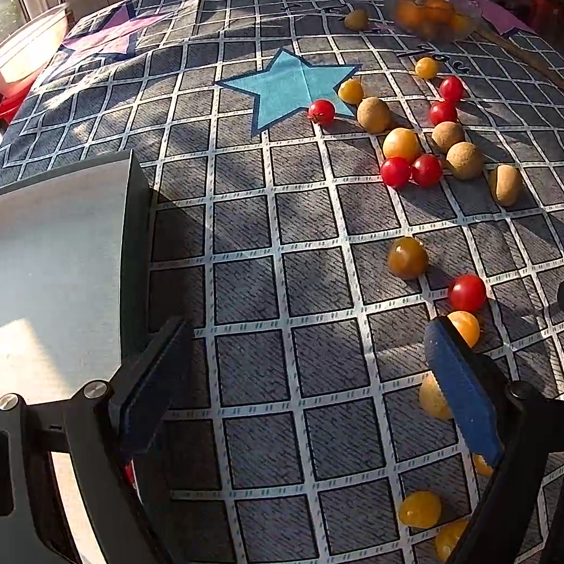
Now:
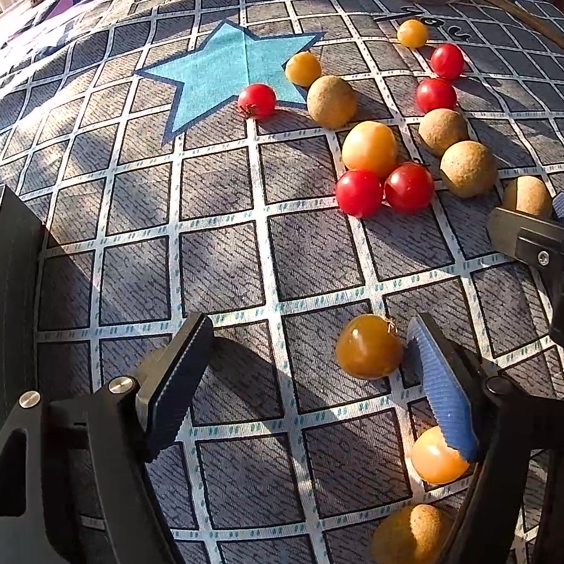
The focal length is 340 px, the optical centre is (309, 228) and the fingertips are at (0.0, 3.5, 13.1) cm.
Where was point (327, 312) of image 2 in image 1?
[378, 242]
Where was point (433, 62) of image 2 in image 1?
[441, 90]
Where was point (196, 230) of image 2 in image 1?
[286, 192]
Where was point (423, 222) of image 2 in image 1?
[435, 193]
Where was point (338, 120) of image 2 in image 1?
[379, 127]
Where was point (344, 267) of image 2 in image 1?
[387, 217]
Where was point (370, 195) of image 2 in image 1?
[403, 174]
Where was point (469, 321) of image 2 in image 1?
[468, 253]
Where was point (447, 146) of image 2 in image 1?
[451, 145]
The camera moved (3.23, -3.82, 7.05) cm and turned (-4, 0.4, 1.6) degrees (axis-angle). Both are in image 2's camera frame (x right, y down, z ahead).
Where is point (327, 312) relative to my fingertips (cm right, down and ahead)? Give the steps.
Match in image 1: (378, 242)
Lens distortion: small
Without the rotation = (378, 242) rotated by (4, -0.4, -1.6) degrees = (376, 216)
Shift in y = 216 - 312 = -96 px
Pixels from centre = 216 - 228 = -12 px
Depth = (focal length * move down - pixels from centre * move ahead) / shift = (340 * (-3.82) - (-12) * 7.05) / (-96) = (-1298.8 - (-84.6)) / (-96) = -1214.2 / (-96) = 12.6 cm
Right of the camera = (x - centre x) * depth / focal length = (327 - 309) * 12.6 / 340 = 0.7 cm
Down from the camera = (y - centre y) * depth / focal length = (312 - 228) * 12.6 / 340 = 3.1 cm
From the fingertips = (right, down, depth) - fingertips = (0.7, 3.1, 12.6) - (0.0, 3.5, 13.1) = (0.7, -0.4, -0.5) cm
Between the fingers? yes
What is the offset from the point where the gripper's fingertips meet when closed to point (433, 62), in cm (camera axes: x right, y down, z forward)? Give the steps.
Match in image 1: (441, 90)
Lens distortion: too large to triangulate
Depth ≈ 18.8 cm
Right of the camera ≈ 7.9 cm
Down from the camera ≈ -10.6 cm
From the fingertips = (right, down, depth) - fingertips = (7.9, -10.6, 18.8) - (0.0, 3.5, 13.1) = (7.9, -14.1, 5.7) cm
Between the fingers? no
